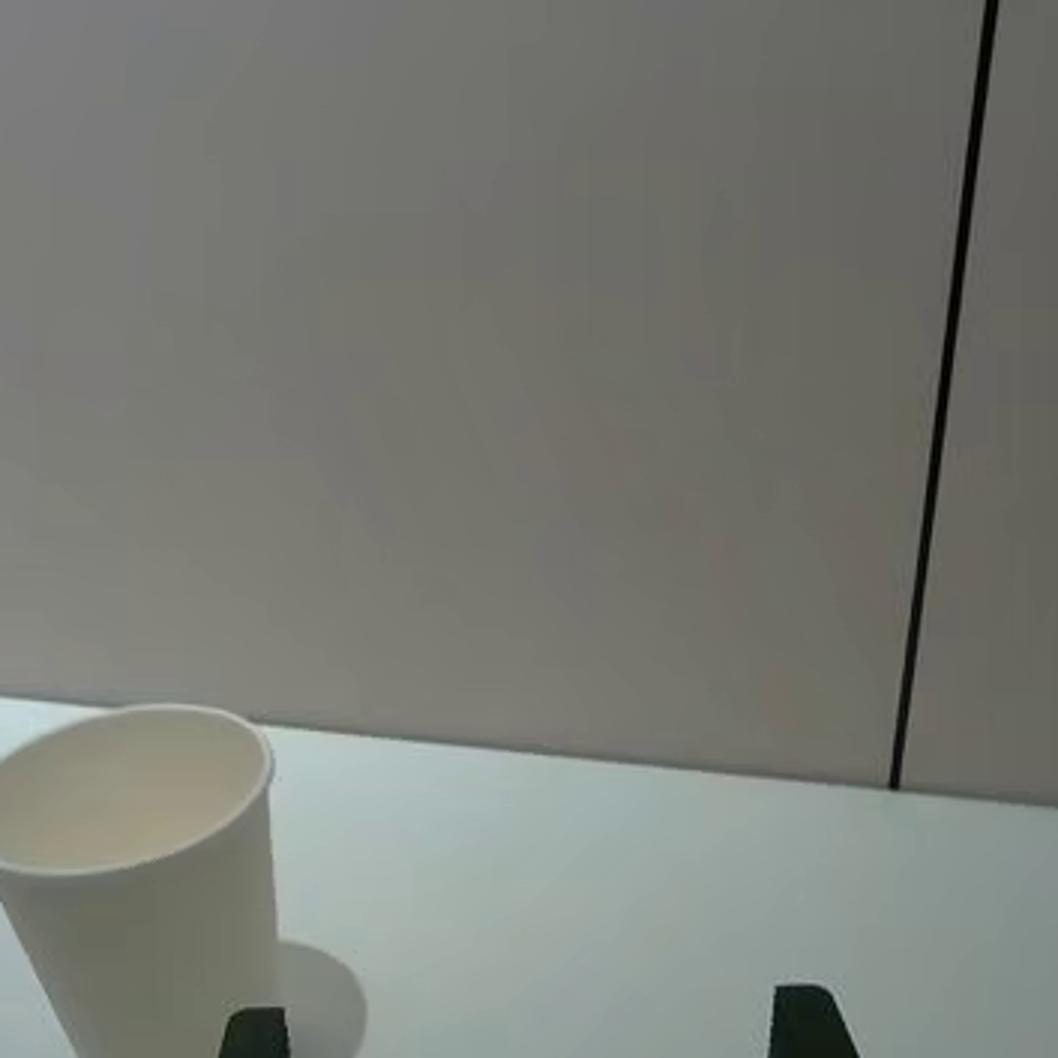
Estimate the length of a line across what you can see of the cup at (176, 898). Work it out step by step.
Actual size ~ 7.4 cm
Opposite edges: (36, 972), (270, 849)
Size in the image = sqrt((270 - 36)**2 + (972 - 849)**2) = 264 px
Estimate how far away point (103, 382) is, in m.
0.508
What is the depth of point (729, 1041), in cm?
39.4
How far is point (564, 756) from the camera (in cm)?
54.8
